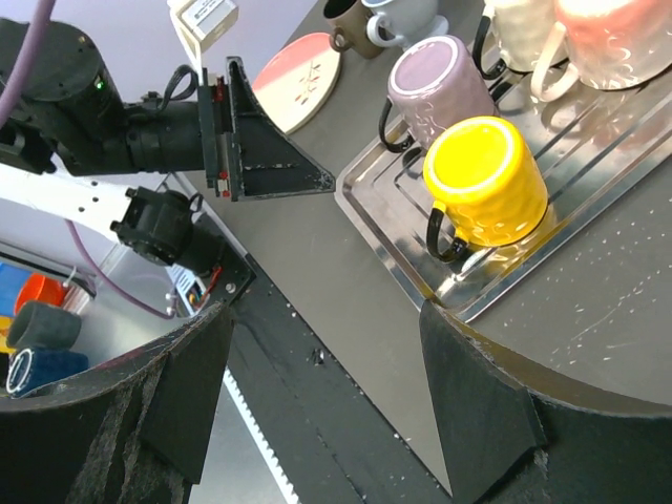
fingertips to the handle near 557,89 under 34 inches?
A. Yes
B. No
A. Yes
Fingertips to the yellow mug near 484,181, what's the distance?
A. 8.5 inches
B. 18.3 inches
A. 8.5 inches
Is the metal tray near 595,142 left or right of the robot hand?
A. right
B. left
A. right
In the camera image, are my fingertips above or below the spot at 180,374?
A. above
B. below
A. above
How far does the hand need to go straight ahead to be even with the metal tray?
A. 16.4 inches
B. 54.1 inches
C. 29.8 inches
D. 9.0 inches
D. 9.0 inches
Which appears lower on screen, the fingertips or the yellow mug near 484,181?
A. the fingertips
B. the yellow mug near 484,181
A. the fingertips
